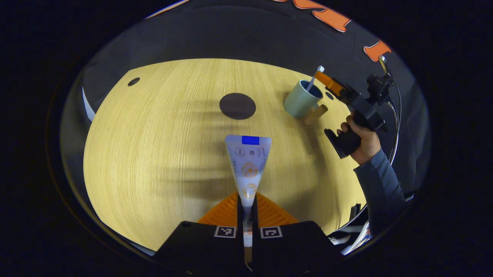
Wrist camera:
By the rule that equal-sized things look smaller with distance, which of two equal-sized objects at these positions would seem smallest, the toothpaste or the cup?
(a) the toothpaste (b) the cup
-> b
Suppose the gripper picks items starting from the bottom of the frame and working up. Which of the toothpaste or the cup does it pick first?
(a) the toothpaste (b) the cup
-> a
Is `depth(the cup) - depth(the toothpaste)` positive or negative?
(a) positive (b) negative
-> a
